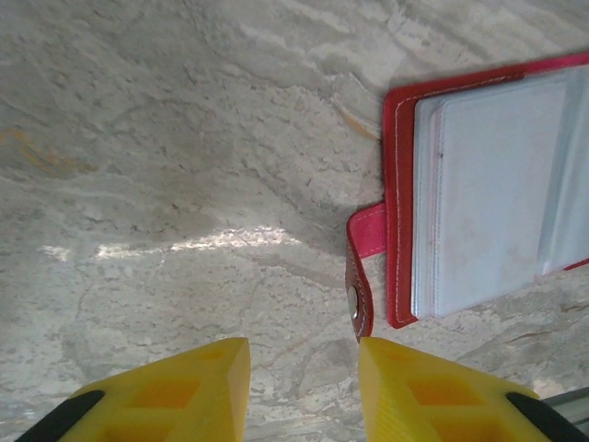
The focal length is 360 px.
- hand lateral shift for the red bifold card holder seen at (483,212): 7cm right
- the red bifold card holder approach-axis distance ahead of gripper: 6cm
